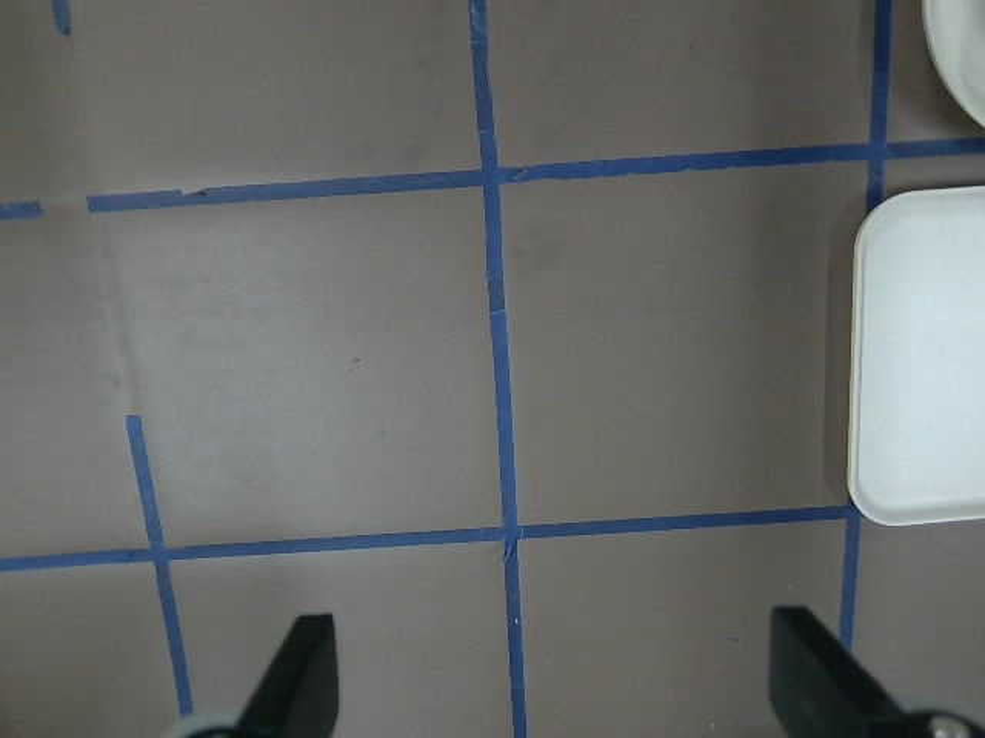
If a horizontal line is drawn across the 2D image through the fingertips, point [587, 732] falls below it.
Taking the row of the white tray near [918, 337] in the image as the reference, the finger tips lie below it.
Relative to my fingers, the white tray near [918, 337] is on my right.
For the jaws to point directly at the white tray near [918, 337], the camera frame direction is up.
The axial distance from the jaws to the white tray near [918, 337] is 31 centimetres.
